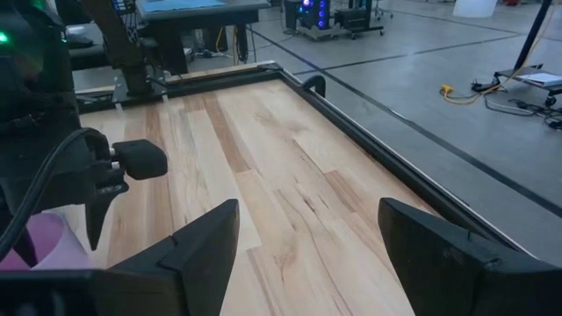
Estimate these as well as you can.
The camera's distance to pixel (101, 176) comes out to 21.4 centimeters.
From the camera, pixel (72, 60) is more distant than pixel (292, 95) by 20.2 centimeters.
Weighing pixel (527, 98) against pixel (182, 90) for camera distance, the nearer is pixel (182, 90).
Measured from the camera, pixel (108, 225) is 37.8 centimeters away.
From the viewpoint of this photo, pixel (544, 191) is 161.4 centimeters away.
